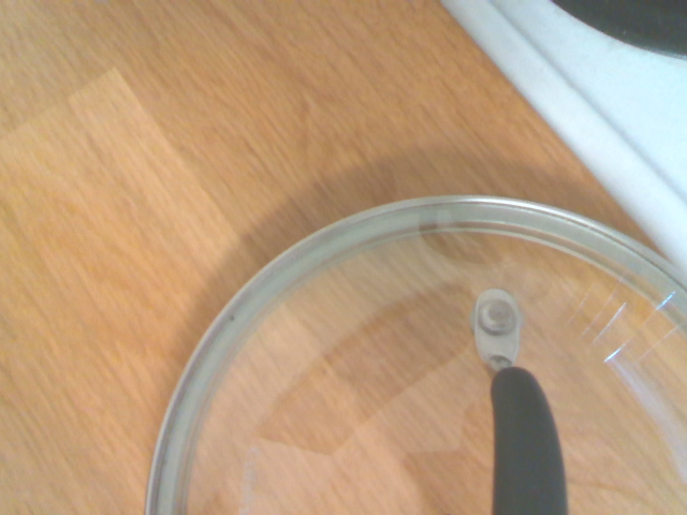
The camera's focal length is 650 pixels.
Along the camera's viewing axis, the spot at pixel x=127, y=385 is 19 cm out.
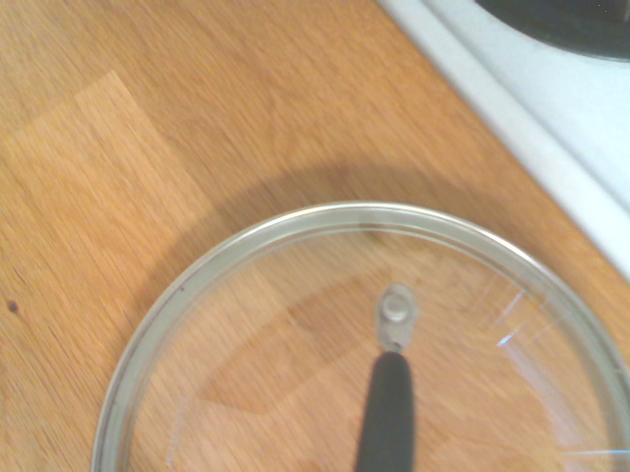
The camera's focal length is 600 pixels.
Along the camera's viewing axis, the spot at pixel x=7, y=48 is 25 cm out.
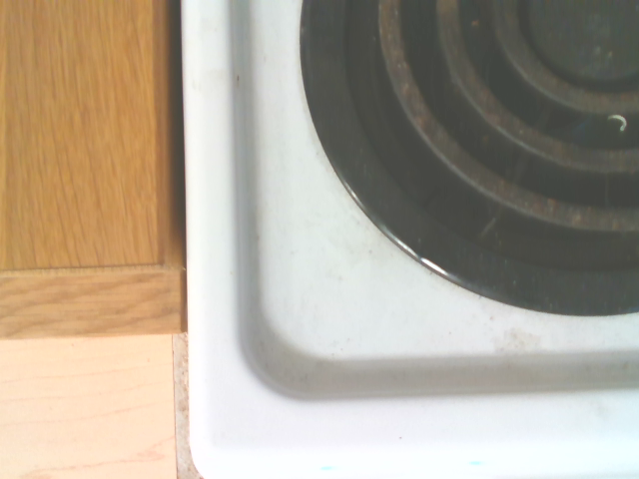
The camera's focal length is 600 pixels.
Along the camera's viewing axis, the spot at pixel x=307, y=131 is 21 cm out.
